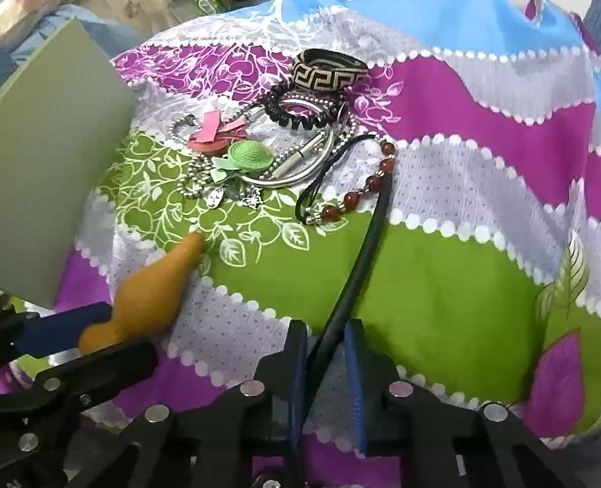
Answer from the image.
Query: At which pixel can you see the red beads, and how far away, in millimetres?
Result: <354, 197>, 143 mm
